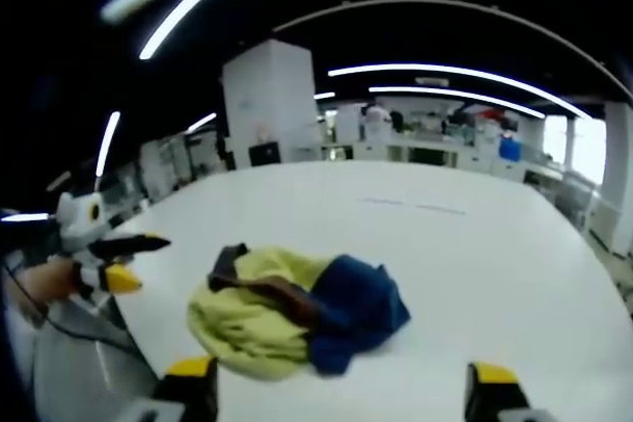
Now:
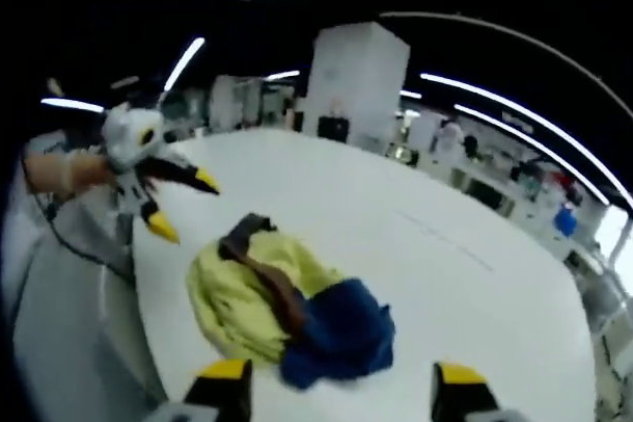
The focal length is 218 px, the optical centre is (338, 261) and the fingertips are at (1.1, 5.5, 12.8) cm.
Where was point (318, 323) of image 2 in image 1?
[328, 305]
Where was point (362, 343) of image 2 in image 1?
[374, 305]
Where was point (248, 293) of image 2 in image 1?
[252, 309]
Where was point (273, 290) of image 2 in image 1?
[274, 295]
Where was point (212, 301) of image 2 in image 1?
[220, 333]
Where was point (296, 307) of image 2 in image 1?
[302, 298]
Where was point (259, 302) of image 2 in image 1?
[266, 312]
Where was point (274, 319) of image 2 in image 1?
[285, 320]
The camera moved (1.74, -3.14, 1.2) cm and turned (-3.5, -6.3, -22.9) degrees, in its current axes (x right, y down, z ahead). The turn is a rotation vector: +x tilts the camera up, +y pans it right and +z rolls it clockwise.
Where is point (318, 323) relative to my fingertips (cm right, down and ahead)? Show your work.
Match in image 1: (328, 305)
Lens distortion: small
With the camera's turn undone = (328, 305) rotated by (3.5, 6.3, 22.9) degrees = (338, 289)
Disparity in y = 289 - 323 = -34 px
Pixels from centre = 289 - 261 = 28 px
Depth = (focal length × move down - pixels from centre × move ahead) / disparity = (218 × (-3.14) - 28 × 1.2) / (-34) = (-684.52 - 33.6) / (-34) = -718.12 / (-34) = 21.1 cm
Right of the camera ≈ -1.9 cm
Down from the camera ≈ 6.2 cm
From the fingertips = (right, down, depth) - fingertips = (-1.9, 6.2, 21.1) - (1.1, 5.5, 12.8) = (-3.0, 0.7, 8.3) cm
Is that point where the fingertips would close? no
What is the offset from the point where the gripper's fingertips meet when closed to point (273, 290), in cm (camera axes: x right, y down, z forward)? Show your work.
Match in image 1: (274, 295)
Lens distortion: small
With the camera's turn undone = (274, 295) rotated by (3.5, 6.3, 22.9) degrees = (294, 259)
Disparity in y = 259 - 290 = -31 px
Pixels from centre = 259 - 261 = -2 px
Depth = (focal length × move down - pixels from centre × move ahead) / disparity = (218 × (-3.14) - (-2) × 1.2) / (-31) = (-684.52 - (-2.4)) / (-31) = -682.12 / (-31) = 22.0 cm
Right of the camera ≈ -6.8 cm
Down from the camera ≈ 3.0 cm
From the fingertips = (right, down, depth) - fingertips = (-6.8, 3.0, 22.0) - (1.1, 5.5, 12.8) = (-7.9, -2.5, 9.2) cm
Is that point where the fingertips would close? no
